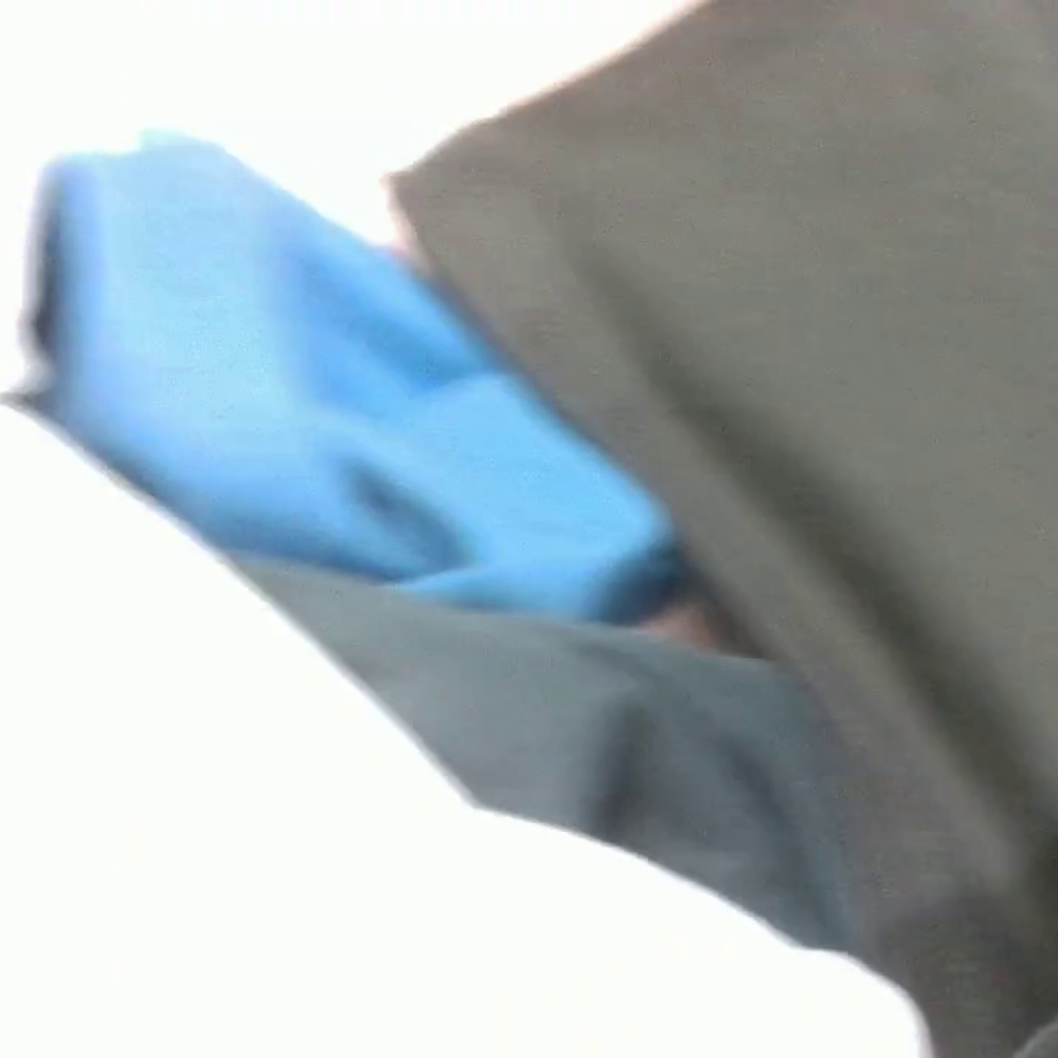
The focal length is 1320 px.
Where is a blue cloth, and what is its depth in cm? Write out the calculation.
Location: (278, 384)
Edges: (47, 211), (598, 619)
Apparent span = √((598 − 47)² + (619 − 211)²) = 686 px
Physical span ≈ 10.0 cm
Distance = focal length × physical span / apparent span = 1320 × 10.0 / 686 = 19.2 cm
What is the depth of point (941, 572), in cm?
23.1
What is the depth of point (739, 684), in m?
0.183
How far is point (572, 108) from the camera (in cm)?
26.0
